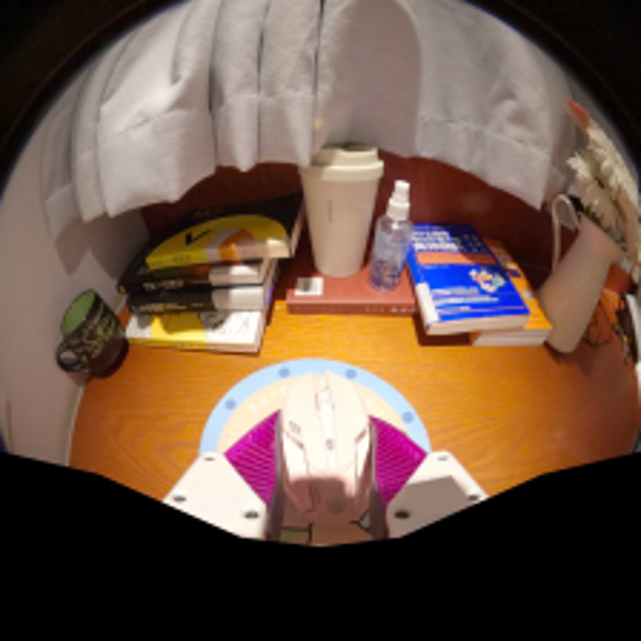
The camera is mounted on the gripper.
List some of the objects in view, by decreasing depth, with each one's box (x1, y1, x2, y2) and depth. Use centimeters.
red book: [286, 232, 418, 315], 30.9 cm
yellow black book: [143, 192, 303, 269], 28.1 cm
blue book: [406, 223, 529, 335], 27.3 cm
orange white book: [469, 238, 552, 346], 25.5 cm
round blue mat: [200, 358, 432, 452], 24.7 cm
clear spray bottle: [369, 180, 412, 292], 24.3 cm
white travel cup: [298, 146, 383, 278], 21.1 cm

